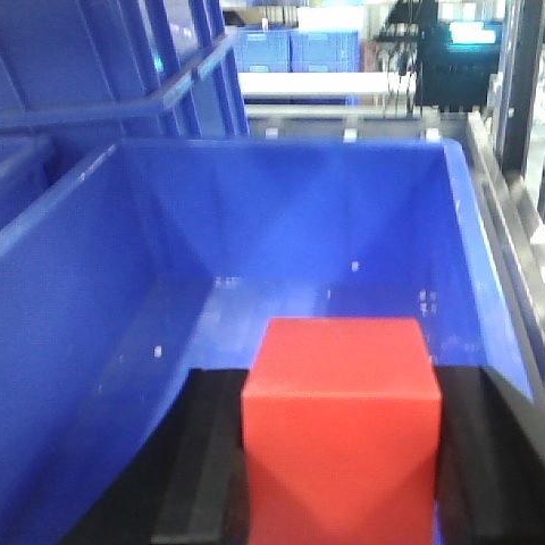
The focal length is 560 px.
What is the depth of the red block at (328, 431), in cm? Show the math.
Real size: about 3.3 cm
Endpoints: (242, 431), (439, 431)
Size in the image = 439 - 242 = 197 px
Depth = focal length * real size / size in the image = 560 * 3.3 / 197 = 9.4 cm
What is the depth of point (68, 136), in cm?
58.0
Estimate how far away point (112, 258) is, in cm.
53.6
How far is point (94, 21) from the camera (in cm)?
52.8
